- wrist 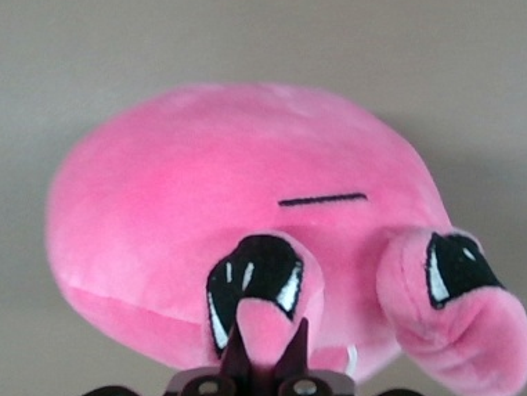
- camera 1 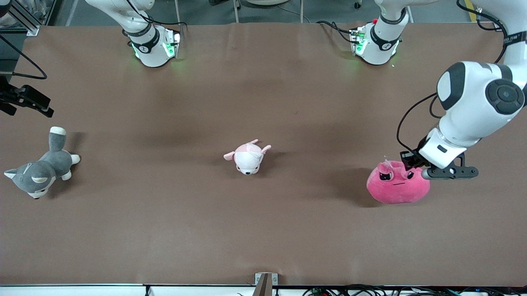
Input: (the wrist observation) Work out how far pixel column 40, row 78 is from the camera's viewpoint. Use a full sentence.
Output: The distance from the camera to pixel column 40, row 78 is 41.7 cm.
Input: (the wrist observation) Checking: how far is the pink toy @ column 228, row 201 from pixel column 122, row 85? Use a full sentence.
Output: Measured point to point, the pink toy @ column 228, row 201 and pixel column 122, row 85 are 25.2 cm apart.
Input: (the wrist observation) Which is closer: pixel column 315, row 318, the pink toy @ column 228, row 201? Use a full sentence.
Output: Looking at pixel column 315, row 318 and the pink toy @ column 228, row 201, what sits nearer the lens is pixel column 315, row 318.
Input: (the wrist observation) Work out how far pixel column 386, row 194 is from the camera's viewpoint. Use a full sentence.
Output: From the lens, pixel column 386, row 194 is about 19.3 cm away.
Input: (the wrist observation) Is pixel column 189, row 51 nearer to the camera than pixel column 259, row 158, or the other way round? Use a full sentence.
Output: Comparing pixel column 259, row 158 and pixel column 189, row 51, the smaller distance from the camera belongs to pixel column 259, row 158.
